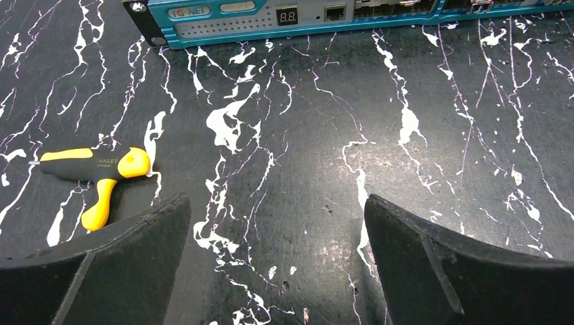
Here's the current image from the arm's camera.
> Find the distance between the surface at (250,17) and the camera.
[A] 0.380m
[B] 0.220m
B
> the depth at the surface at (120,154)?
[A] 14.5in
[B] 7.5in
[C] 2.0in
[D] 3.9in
B
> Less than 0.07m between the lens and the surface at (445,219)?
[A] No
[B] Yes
A
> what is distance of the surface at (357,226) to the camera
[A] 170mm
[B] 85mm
A
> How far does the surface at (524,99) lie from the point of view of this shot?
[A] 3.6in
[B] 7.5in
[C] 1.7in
B
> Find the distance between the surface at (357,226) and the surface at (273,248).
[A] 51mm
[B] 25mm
A
